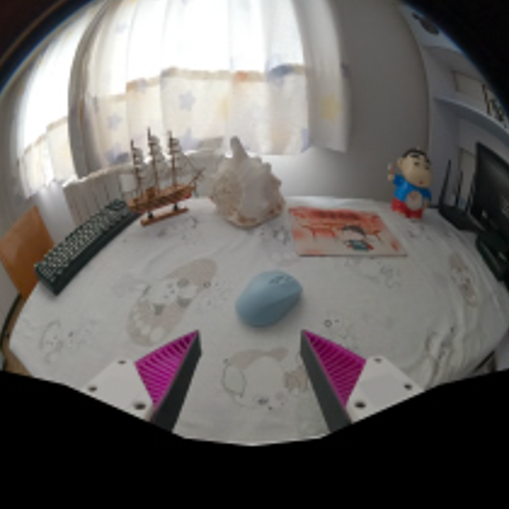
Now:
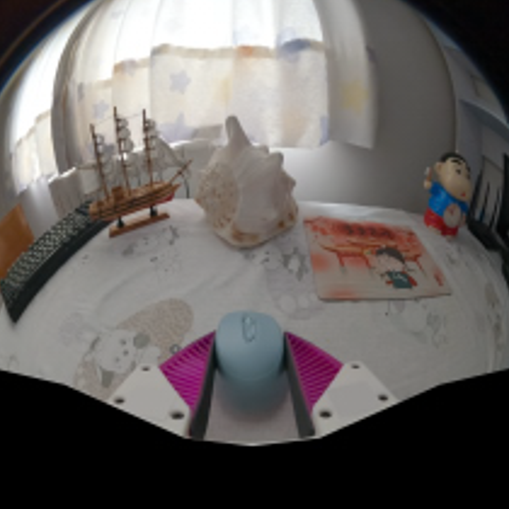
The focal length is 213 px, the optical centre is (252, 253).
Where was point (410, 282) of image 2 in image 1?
[368, 247]
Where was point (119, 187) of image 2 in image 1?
[152, 188]
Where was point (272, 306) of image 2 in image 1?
[267, 259]
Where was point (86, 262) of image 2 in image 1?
[126, 244]
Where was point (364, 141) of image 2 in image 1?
[339, 146]
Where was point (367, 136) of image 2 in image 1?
[341, 142]
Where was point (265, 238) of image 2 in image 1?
[260, 220]
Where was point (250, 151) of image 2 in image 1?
[249, 161]
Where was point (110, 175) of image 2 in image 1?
[145, 179]
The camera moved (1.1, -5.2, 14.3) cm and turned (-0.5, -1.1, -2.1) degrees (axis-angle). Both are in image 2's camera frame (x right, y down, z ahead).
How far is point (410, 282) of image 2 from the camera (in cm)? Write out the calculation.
Same point in image 1: (368, 247)
Lens distortion: too large to triangulate
Depth by eye: about 25.3 cm
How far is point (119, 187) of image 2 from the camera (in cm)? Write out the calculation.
Same point in image 1: (152, 188)
Lens distortion: too large to triangulate
Depth by eye: about 30.8 cm
